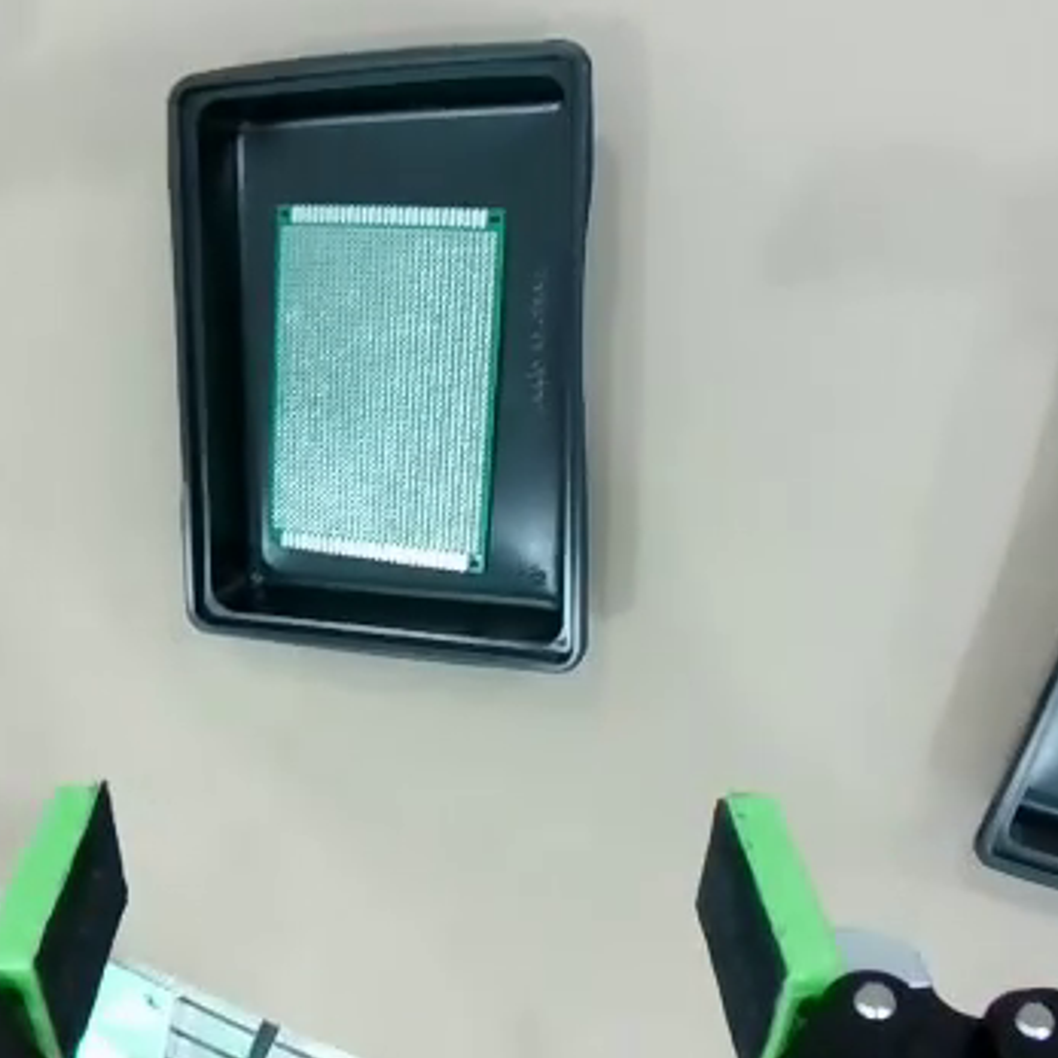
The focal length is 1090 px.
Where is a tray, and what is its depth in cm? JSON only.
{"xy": [440, 153], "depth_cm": 34.0}
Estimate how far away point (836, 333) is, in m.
0.31
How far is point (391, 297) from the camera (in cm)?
35.5
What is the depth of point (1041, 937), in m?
0.32
